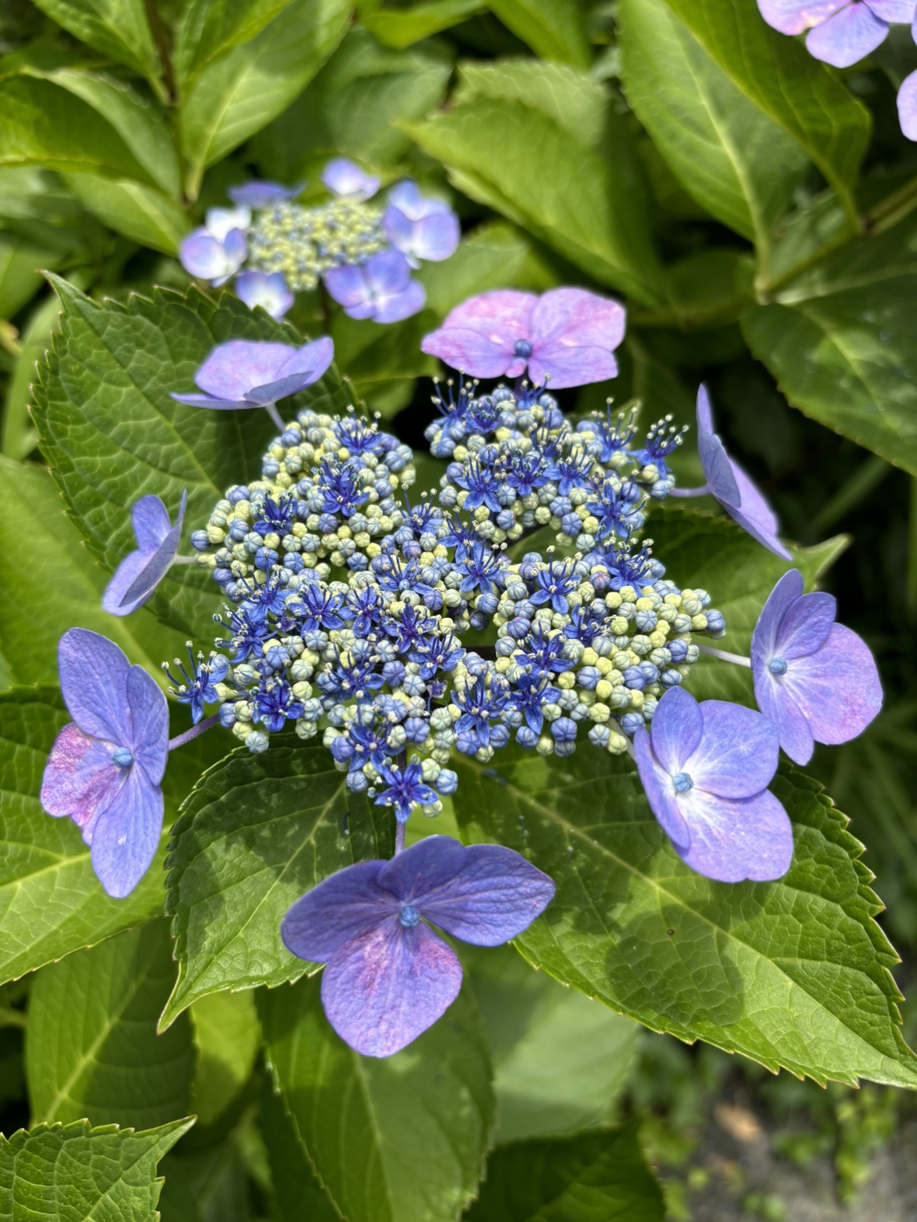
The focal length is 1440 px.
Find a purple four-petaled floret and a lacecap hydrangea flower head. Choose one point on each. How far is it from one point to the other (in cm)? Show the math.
Purple four-petaled floret: at (401, 936), depth ≈ 22.3 cm
Lacecap hydrangea flower head: at (530, 619), depth ≈ 23.3 cm
Offset in the image plane ≈ 5.3 cm
Depth offset = 23.3 − 22.3 = 1.0 cm
Distance = √(offset in the image plane² + depth offset²) = √(5.3² + 1.0²) = 5.4 cm
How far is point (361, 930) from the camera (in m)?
0.219
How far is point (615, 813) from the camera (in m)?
0.253
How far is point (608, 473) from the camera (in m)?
0.250
